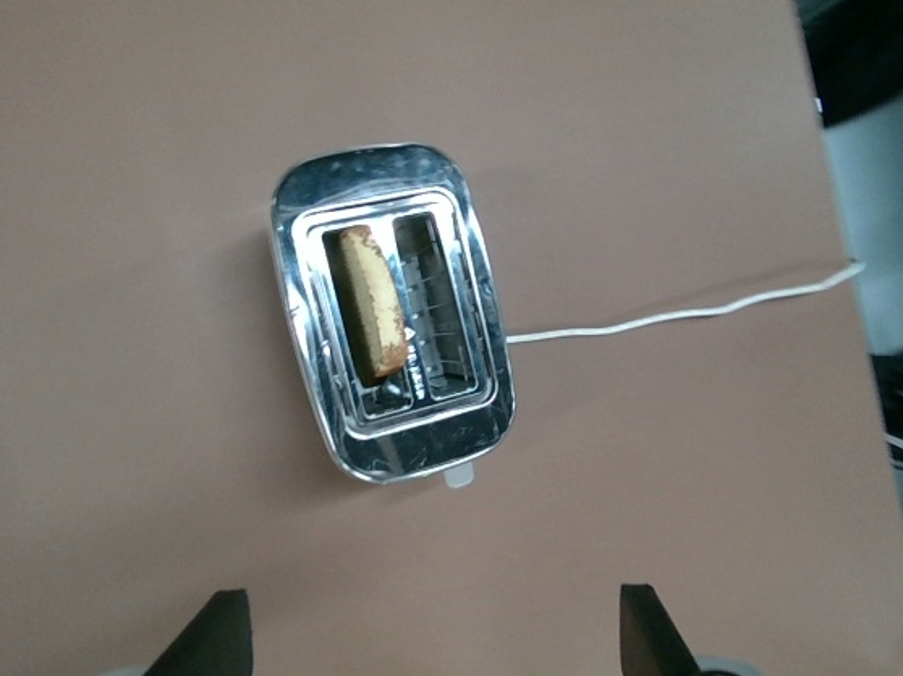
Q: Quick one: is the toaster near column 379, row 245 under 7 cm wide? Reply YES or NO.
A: NO
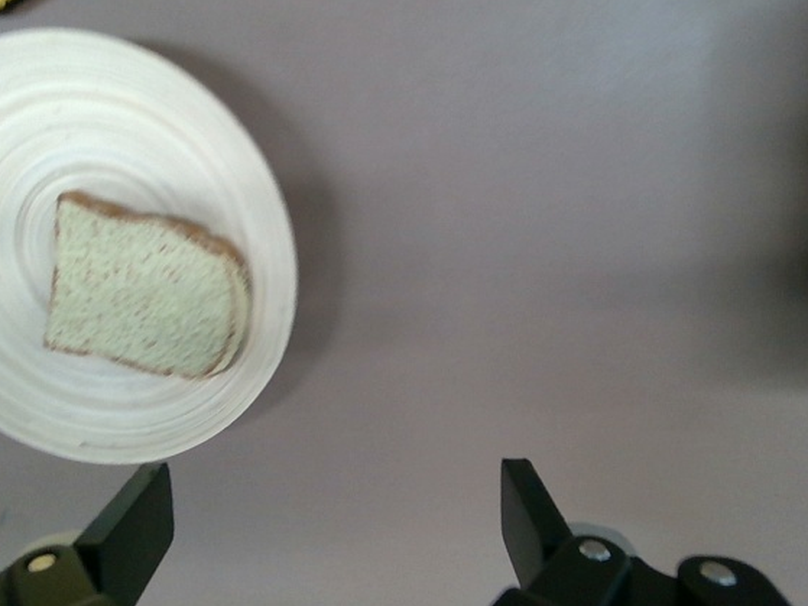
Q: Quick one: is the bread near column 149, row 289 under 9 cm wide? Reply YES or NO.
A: NO
